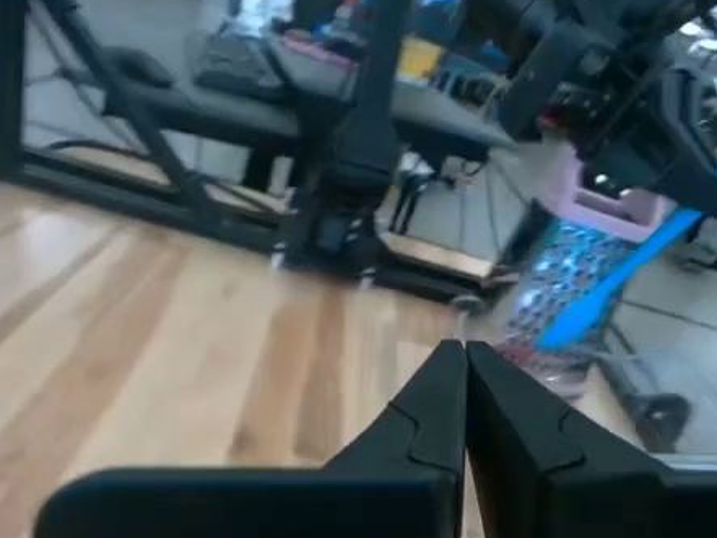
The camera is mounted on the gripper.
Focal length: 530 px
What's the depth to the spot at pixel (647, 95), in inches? approximately 9.9 inches
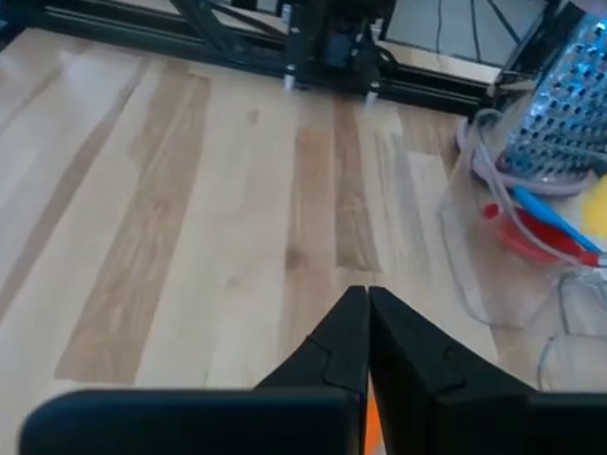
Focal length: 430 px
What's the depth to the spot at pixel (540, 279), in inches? approximately 15.3 inches
